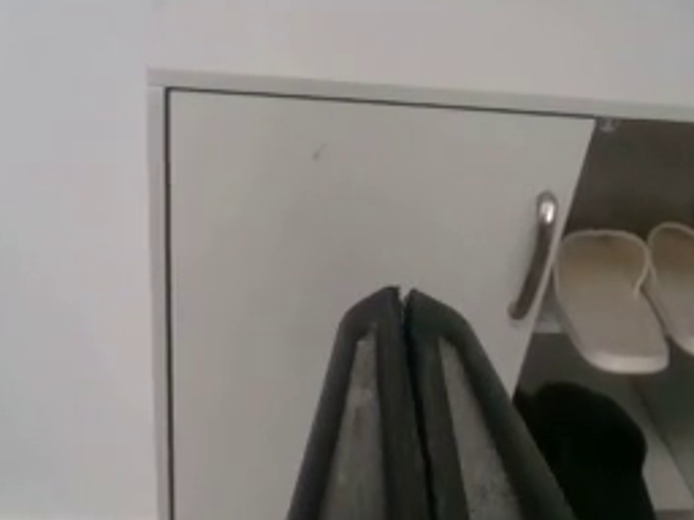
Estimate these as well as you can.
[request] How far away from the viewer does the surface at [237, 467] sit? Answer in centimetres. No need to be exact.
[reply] 62
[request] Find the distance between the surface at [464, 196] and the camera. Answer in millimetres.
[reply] 526
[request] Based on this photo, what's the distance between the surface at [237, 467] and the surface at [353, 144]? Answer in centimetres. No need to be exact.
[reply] 25
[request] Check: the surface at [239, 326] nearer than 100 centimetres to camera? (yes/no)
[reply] yes
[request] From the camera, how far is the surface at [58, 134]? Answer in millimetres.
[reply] 776
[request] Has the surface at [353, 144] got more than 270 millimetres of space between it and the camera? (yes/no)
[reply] yes
